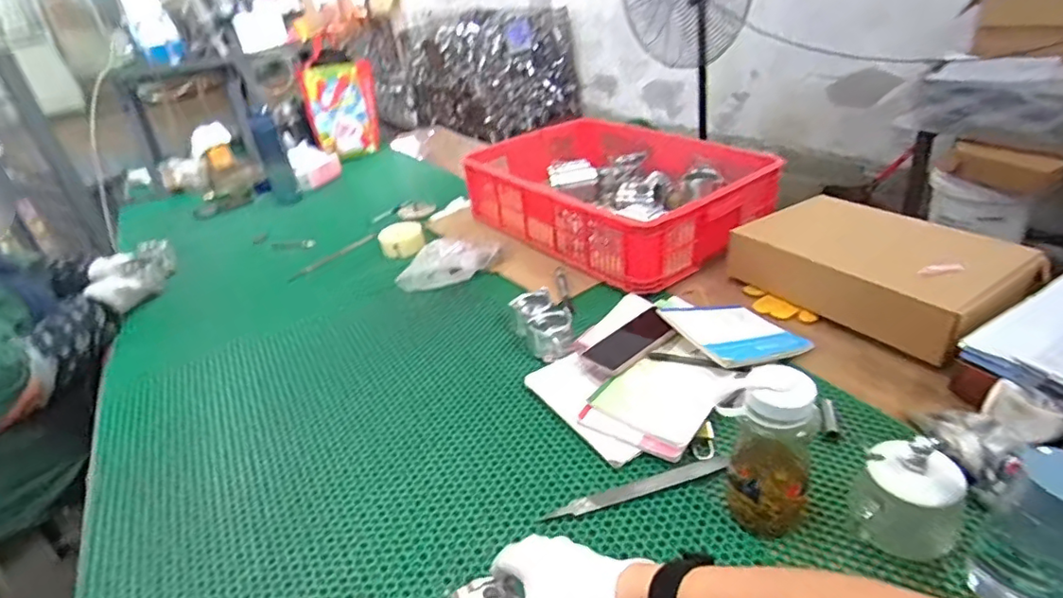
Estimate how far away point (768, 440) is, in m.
0.53
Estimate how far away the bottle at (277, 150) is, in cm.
161.1
